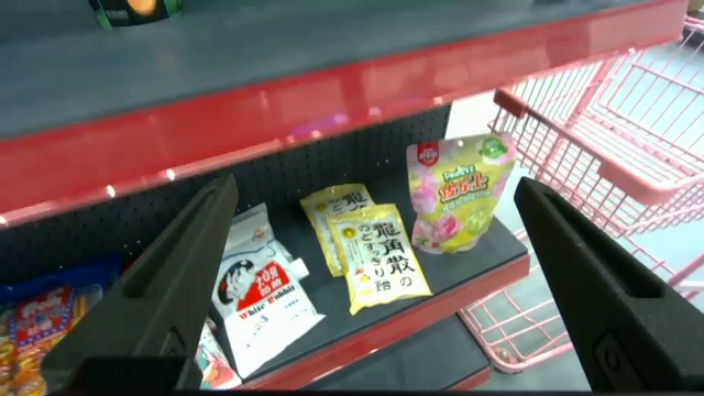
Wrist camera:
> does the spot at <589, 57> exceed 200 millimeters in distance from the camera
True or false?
true
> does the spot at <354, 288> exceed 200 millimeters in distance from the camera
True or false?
true
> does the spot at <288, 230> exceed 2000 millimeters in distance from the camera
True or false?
false
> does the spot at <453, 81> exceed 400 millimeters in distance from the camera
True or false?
false
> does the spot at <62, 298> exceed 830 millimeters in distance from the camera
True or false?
false
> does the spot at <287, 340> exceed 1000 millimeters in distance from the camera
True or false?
false
